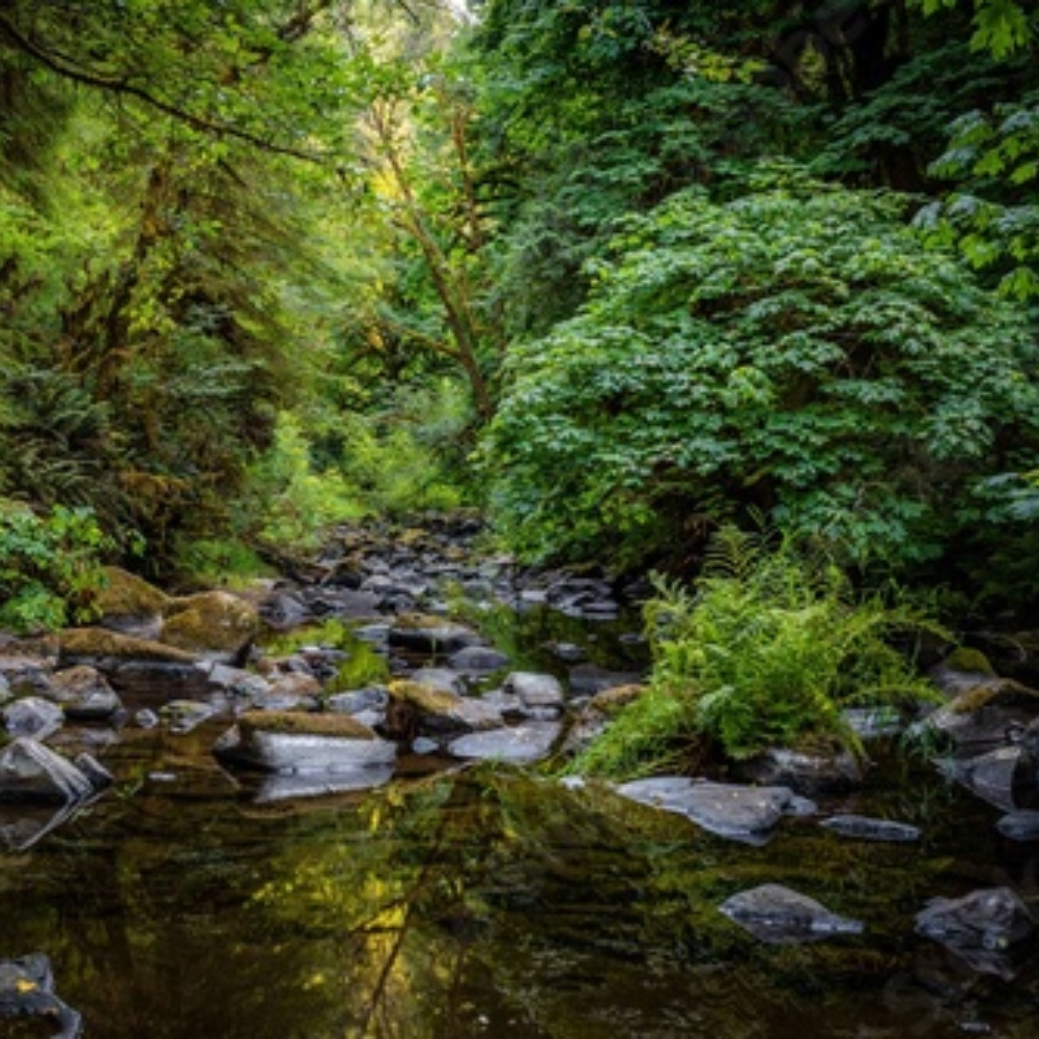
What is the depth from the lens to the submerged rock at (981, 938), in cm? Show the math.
Edge pixels: (914, 926), (1033, 926)
Real size across the line of sight ≈ 36.0 cm
Size in the image = 1033 - 914 = 119 px
Focal length ≈ 920 px
Distance from the camera = focal length * real size / size in the image = 920 * 36.0 / 119 = 278.3 cm
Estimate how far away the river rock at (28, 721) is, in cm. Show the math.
Edge pixels: (0, 718), (65, 718)
Real size across the line of sight ≈ 37.9 cm
Size in the image = 65 - 0 = 65 px
Distance from the camera = focal length * real size / size in the image = 920 * 37.9 / 65 = 536.4 cm
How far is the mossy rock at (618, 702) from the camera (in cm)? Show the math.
Edge pixels: (589, 712), (641, 684)
Real size across the line of sight ≈ 36.5 cm
Size in the image = sqrt((641 - 589)^2 + (712 - 684)^2) = 59 px
Distance from the camera = focal length * real size / size in the image = 920 * 36.5 / 59 = 569.2 cm
